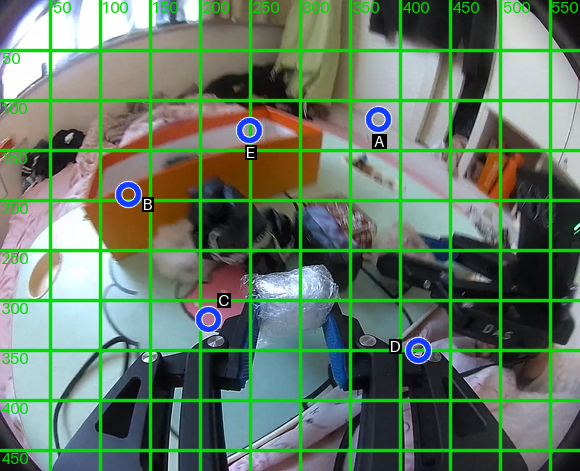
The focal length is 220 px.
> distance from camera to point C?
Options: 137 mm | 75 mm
137 mm
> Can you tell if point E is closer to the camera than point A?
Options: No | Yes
Yes
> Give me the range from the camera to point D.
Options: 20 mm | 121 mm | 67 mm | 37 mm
121 mm
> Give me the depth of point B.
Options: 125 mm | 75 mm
125 mm
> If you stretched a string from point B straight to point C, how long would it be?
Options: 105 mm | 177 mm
105 mm
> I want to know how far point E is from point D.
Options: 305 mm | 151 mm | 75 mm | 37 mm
305 mm
